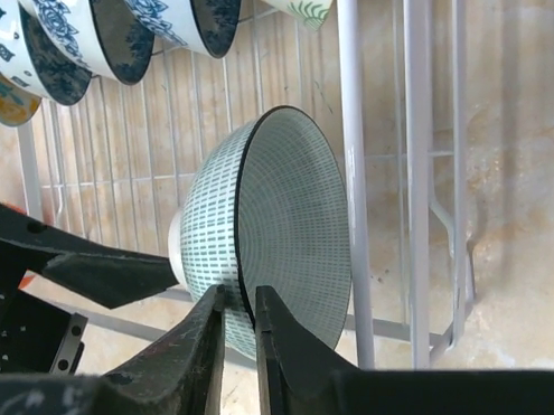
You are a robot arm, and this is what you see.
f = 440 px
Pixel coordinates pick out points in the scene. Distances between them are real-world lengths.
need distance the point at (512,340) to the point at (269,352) 19.7 centimetres
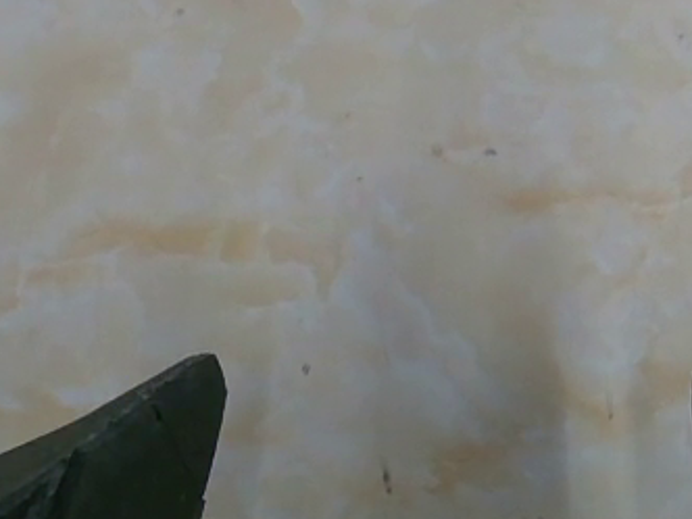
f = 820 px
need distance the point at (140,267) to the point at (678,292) 14.1 centimetres
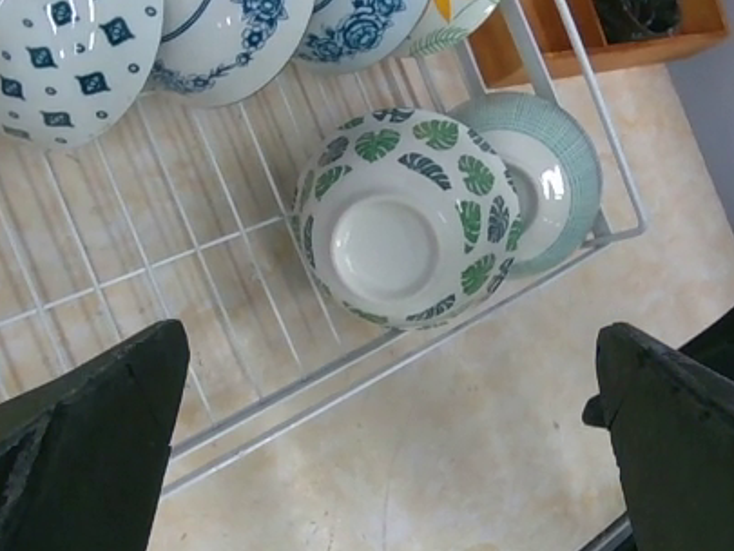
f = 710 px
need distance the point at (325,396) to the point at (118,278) 13.8 centimetres
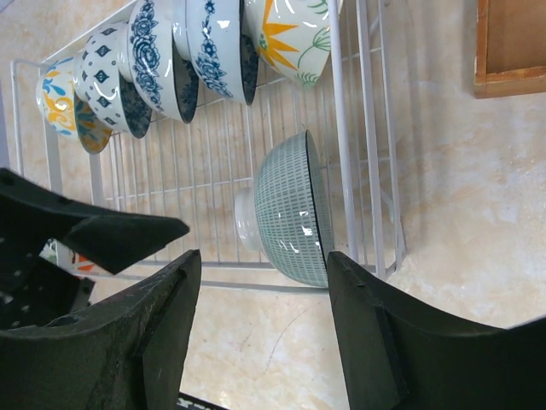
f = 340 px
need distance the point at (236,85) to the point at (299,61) 4.9 centimetres
